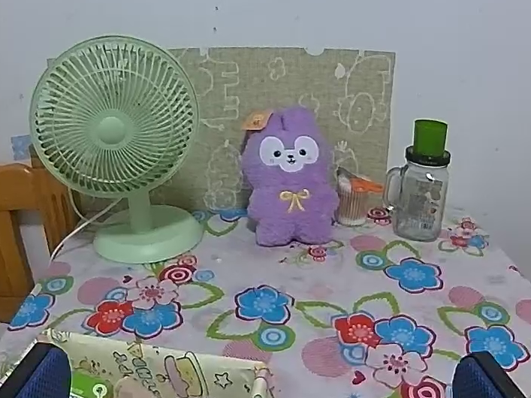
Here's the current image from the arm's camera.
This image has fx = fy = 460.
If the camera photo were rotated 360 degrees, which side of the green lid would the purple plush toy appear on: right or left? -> Left.
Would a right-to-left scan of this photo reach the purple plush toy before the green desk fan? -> Yes.
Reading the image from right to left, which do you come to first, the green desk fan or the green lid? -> The green lid.
